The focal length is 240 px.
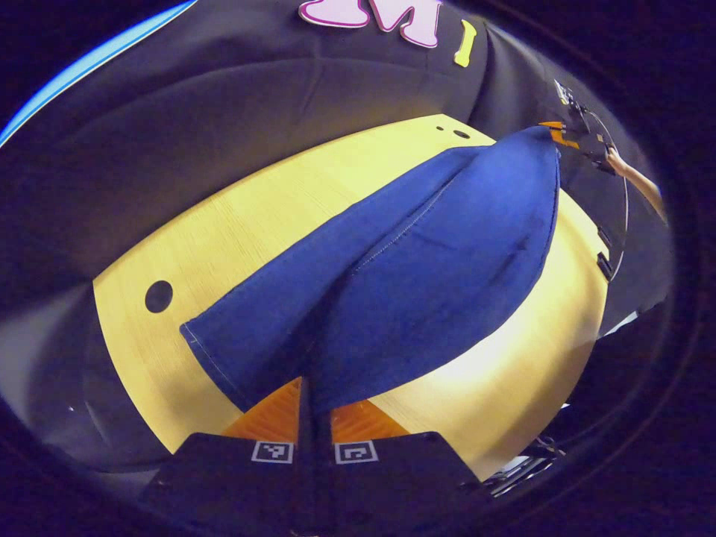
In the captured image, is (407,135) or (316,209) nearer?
(316,209)

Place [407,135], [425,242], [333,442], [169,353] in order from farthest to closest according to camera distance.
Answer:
[407,135]
[425,242]
[169,353]
[333,442]

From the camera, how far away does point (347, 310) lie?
23.2 centimetres

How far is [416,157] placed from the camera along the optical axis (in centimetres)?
38.7

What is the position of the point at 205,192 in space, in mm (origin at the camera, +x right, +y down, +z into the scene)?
(-205, -123, 264)

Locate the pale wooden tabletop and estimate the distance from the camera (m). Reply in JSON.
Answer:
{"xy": [256, 216], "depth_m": 0.282}

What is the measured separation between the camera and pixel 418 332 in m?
0.23

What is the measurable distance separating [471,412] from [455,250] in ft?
0.73

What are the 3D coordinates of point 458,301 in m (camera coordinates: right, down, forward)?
(0.112, 0.040, 0.246)

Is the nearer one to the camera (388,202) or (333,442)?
(333,442)

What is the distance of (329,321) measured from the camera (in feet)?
0.75

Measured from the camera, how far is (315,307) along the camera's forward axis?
0.24 meters

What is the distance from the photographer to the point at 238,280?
0.784 ft

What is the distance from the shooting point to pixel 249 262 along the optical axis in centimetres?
25.2

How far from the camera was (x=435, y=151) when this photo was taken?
411mm

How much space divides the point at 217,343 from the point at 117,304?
0.18 meters

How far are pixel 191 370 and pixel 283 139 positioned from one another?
0.35 m

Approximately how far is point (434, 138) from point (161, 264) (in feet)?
1.89
